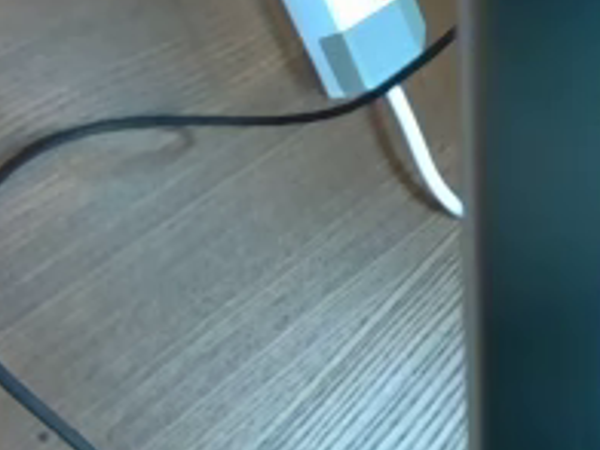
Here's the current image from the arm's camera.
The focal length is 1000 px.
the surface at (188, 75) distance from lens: 16.2 in.
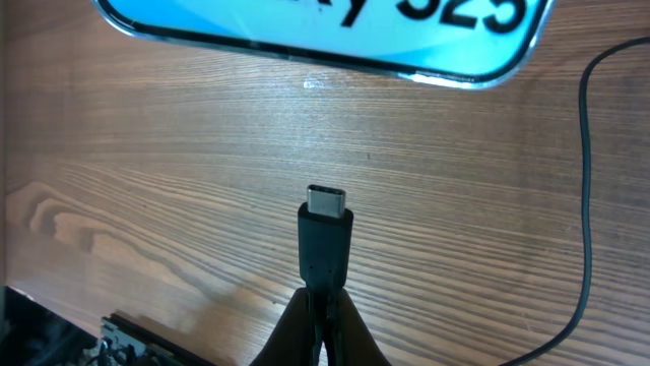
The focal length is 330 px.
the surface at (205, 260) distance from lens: 16.6 in.
